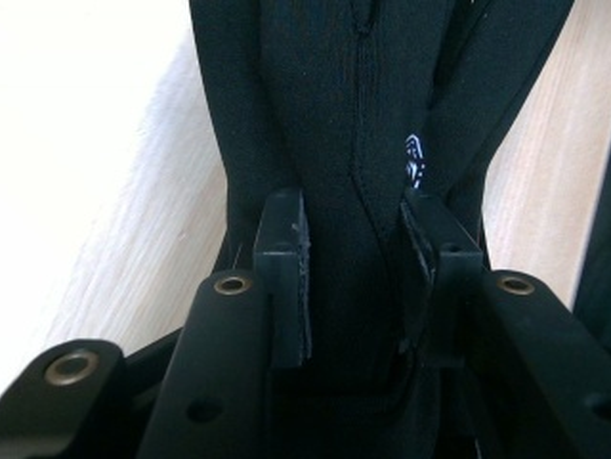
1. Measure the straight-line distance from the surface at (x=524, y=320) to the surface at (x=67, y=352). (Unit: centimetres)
About 7.1 cm, straight-line.
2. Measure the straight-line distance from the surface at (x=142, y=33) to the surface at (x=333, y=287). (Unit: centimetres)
About 13.5 cm, straight-line.
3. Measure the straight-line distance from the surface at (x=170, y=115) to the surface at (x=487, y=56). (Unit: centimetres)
About 11.5 cm, straight-line.
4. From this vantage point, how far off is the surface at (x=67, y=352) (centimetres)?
It's roughly 6.4 cm from the lens.
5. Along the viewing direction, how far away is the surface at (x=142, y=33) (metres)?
I'd estimate 0.166 m.
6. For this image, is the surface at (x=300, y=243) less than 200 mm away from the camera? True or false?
true
